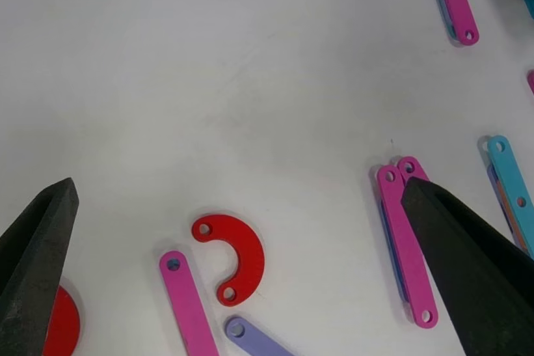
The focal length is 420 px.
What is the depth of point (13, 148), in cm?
30.2
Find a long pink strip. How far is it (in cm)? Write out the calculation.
Location: (389, 178)
Endpoints: (385, 166), (428, 327)
Size in pixels = √((428 - 385)² + (327 - 166)²) = 167 px
Actual size ≈ 13.0 cm
Depth = focal length · actual size / size in pixels = 420 · 13.0 / 167 = 32.7 cm
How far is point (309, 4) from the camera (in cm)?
36.0
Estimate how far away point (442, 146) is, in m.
0.358
